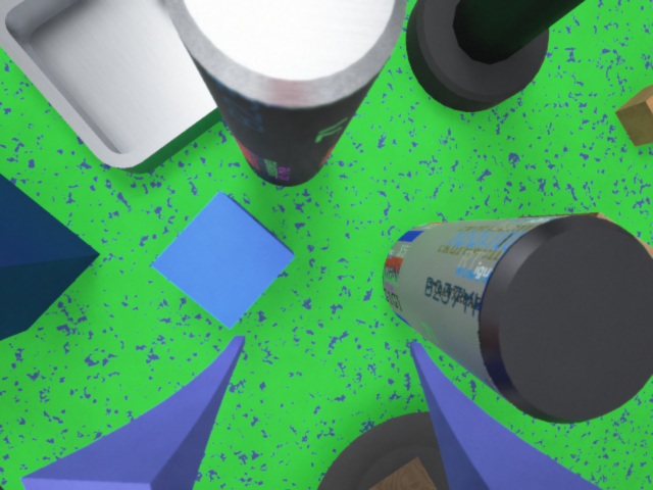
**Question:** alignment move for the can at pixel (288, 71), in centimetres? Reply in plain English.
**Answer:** Needs 0.7 centimetres to the left and 10.6 centimetres up to point at the can at pixel (288, 71).

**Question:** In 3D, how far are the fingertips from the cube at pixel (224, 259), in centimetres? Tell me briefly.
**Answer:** The cube at pixel (224, 259) is 6.3 centimetres away.

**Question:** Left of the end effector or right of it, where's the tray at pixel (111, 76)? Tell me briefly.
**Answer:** I'd say left.

